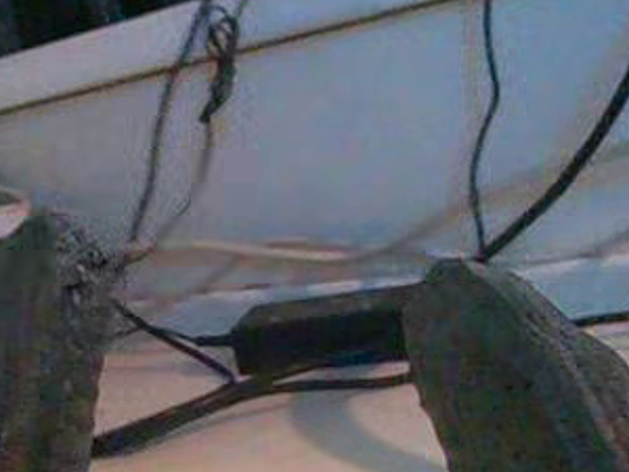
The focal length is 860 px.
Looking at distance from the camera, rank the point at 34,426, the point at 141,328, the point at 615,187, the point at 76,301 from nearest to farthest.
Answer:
the point at 34,426 < the point at 76,301 < the point at 615,187 < the point at 141,328

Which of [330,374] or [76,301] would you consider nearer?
[76,301]

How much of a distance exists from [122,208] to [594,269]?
319 mm

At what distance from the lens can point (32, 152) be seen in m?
0.628

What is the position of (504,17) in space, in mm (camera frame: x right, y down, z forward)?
(105, -122, 487)

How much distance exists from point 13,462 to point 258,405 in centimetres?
41.0

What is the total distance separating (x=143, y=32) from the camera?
551 mm

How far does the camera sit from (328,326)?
0.502 meters

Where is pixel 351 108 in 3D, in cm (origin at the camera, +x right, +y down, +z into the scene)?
(2.1, -7.9, 52.9)

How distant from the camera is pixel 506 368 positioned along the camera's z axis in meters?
0.083

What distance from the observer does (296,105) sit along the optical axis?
0.541 m

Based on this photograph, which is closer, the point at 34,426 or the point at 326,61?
the point at 34,426

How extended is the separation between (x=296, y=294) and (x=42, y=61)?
0.251 meters

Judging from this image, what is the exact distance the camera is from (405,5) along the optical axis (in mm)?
499

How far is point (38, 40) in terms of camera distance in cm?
65.4

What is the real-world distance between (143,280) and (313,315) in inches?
6.12

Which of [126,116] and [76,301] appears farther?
[126,116]

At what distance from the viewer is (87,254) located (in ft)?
0.323

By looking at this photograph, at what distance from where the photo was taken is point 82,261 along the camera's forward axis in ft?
0.316

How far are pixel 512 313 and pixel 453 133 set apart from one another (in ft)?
1.422

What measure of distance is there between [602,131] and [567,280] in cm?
11.2

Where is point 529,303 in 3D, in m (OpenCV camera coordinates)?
(0.021, 0.007, 0.088)

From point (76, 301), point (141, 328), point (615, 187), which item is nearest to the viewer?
point (76, 301)
